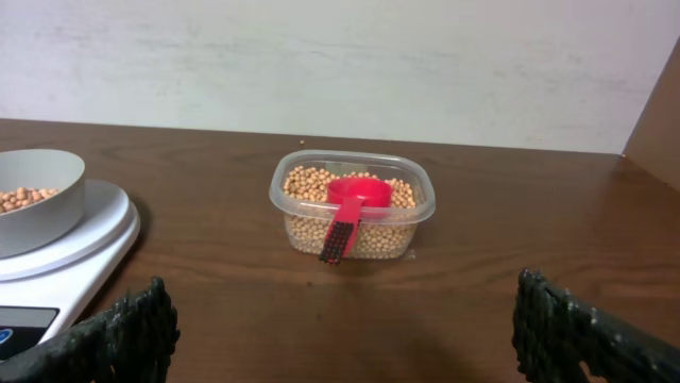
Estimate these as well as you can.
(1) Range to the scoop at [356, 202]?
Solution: Approximately 0.302 m
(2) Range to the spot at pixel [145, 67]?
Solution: Approximately 0.547 m
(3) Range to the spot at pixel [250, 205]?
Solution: Approximately 0.422 m
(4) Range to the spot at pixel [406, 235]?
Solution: Approximately 0.336 m
